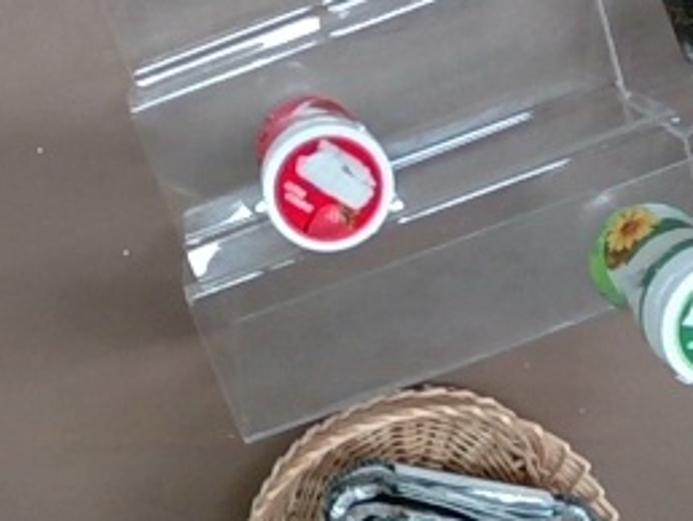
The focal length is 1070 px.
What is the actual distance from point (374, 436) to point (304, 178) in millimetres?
249

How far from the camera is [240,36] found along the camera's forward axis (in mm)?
561

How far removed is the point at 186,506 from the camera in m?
0.65

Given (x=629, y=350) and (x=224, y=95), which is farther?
(x=629, y=350)

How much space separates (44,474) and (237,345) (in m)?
0.20

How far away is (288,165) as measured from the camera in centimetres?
41.6

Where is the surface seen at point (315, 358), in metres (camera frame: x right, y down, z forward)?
(-0.015, 0.045, 0.504)

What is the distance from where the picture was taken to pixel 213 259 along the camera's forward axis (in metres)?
0.58

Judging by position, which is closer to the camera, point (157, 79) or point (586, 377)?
point (157, 79)

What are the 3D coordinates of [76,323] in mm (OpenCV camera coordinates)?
(-156, 37, 608)

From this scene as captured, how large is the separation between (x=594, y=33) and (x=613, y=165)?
0.07 m

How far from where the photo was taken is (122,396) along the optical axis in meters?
0.62

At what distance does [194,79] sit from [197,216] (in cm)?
7.7

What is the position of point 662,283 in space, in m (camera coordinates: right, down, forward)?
(0.109, 0.007, 0.385)

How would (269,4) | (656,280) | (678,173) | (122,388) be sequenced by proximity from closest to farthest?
(656,280), (678,173), (269,4), (122,388)

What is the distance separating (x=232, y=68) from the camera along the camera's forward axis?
0.56 m

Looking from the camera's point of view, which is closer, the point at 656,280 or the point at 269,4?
the point at 656,280

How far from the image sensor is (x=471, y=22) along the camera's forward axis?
576 mm

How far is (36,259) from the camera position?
1.952 feet

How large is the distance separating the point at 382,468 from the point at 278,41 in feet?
0.78

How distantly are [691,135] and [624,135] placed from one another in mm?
40

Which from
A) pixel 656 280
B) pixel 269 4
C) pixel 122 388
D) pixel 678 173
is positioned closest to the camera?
pixel 656 280

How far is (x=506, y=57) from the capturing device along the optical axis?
1.922 ft
